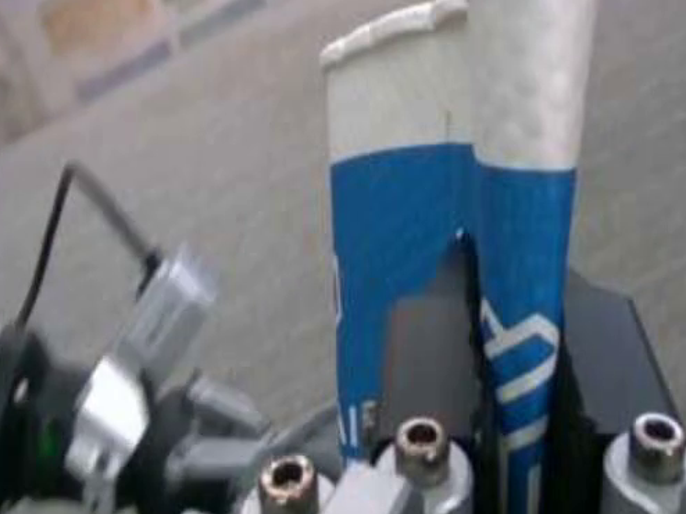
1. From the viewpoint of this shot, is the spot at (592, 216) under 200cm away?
Yes.
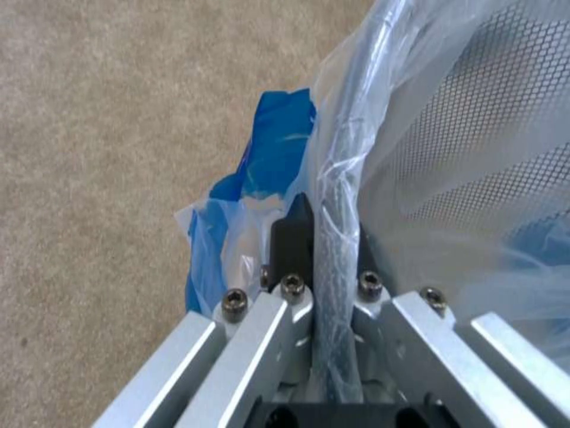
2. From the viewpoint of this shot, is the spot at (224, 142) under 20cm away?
No.
